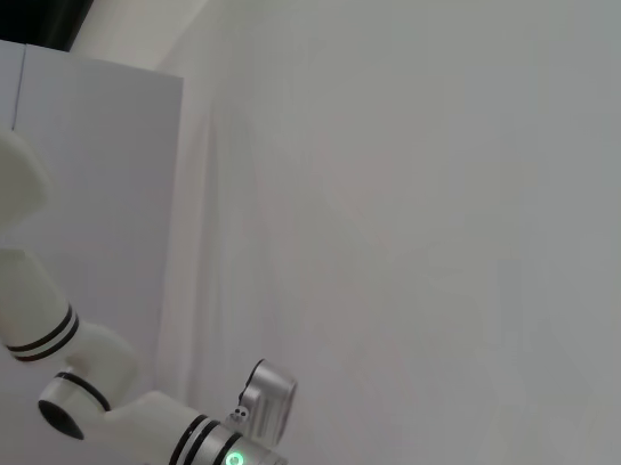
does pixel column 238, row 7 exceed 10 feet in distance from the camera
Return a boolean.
False
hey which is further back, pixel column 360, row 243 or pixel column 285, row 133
Comparing pixel column 360, row 243 with pixel column 285, row 133, the object at greater depth is pixel column 285, row 133.
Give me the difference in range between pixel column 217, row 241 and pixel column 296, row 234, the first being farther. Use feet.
The extra depth of pixel column 217, row 241 over pixel column 296, row 234 is 0.9 feet.
